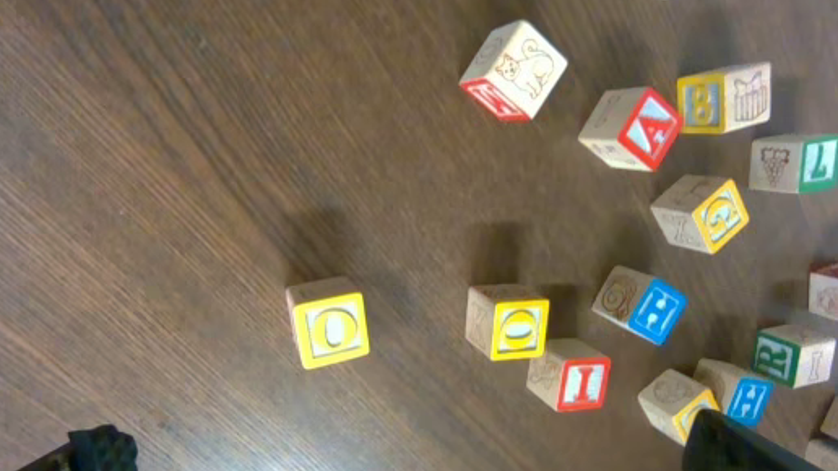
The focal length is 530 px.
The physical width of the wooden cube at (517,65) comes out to 37 millimetres.
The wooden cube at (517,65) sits 228 millimetres from the camera.
